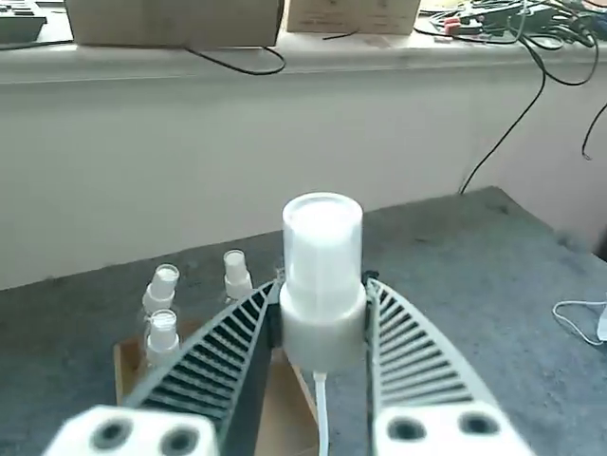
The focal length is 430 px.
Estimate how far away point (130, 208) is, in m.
0.51
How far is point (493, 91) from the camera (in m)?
0.68
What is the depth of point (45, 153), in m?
0.43
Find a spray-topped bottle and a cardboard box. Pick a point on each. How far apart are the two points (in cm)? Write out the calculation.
Spray-topped bottle: pixel (237, 279), depth ≈ 36.4 cm
Cardboard box: pixel (323, 16), depth ≈ 51.9 cm
Difference in the image plane ≈ 30.9 cm
Depth difference = 51.9 - 36.4 = 15.5 cm
Total distance = √(difference in the image plane² + depth difference²) = √(30.9² + 15.5²) = 34.6 cm
